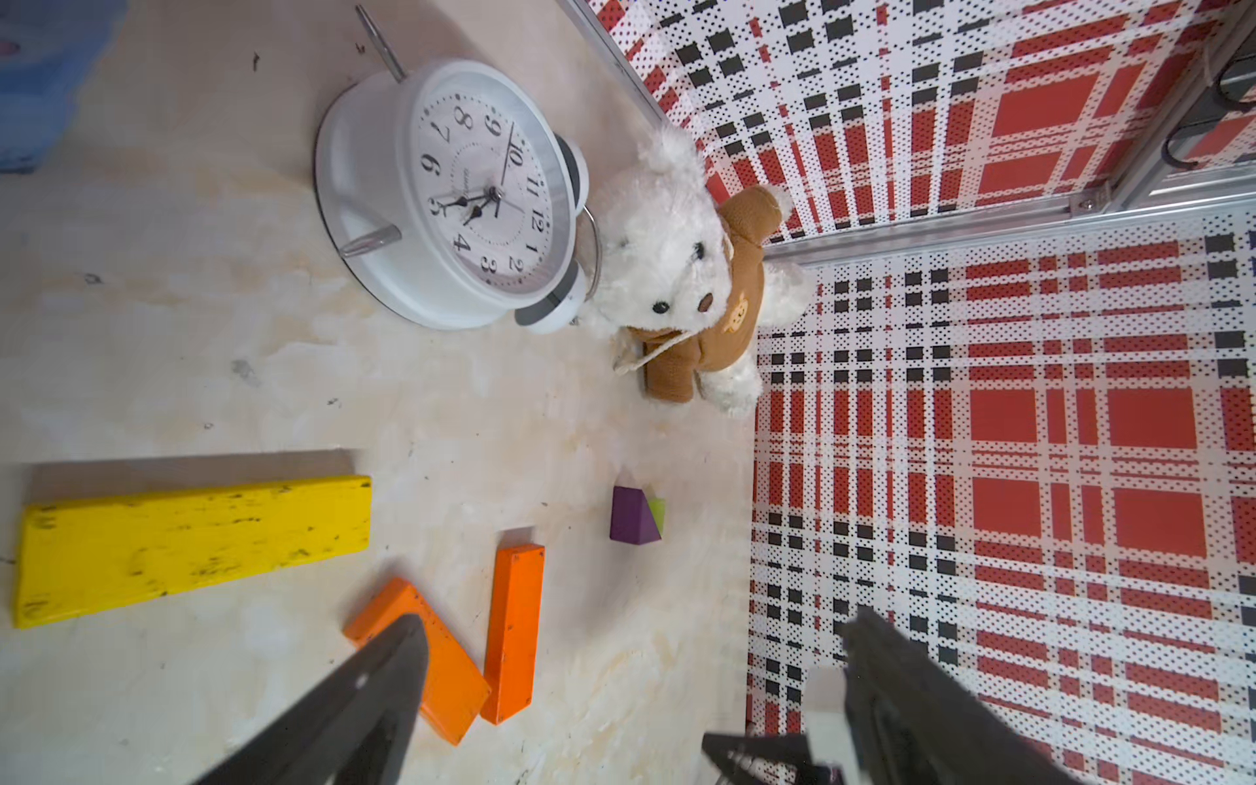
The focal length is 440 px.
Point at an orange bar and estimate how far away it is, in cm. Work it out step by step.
Pixel: (521, 562)
Edge pixels: (488, 631), (537, 636)
Size in the image = √((537 − 488)² + (636 − 631)²) = 49 px
Physical size ≈ 3.1 cm
Distance from the camera = focal length × physical size / size in the image = 440 × 3.1 / 49 = 27.8 cm
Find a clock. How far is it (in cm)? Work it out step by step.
Pixel: (451, 186)
Edge pixels: (401, 315), (505, 77)
Size in the image = √((505 − 401)² + (315 − 77)²) = 260 px
Physical size ≈ 11.4 cm
Distance from the camera = focal length × physical size / size in the image = 440 × 11.4 / 260 = 19.3 cm
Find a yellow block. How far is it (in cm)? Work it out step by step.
Pixel: (115, 551)
Edge pixels: (186, 491), (196, 588)
Size in the image = √((196 − 186)² + (588 − 491)²) = 98 px
Physical size ≈ 3.0 cm
Distance from the camera = focal length × physical size / size in the image = 440 × 3.0 / 98 = 13.5 cm
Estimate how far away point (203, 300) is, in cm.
15.6
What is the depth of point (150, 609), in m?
0.14
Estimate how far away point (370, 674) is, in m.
0.08
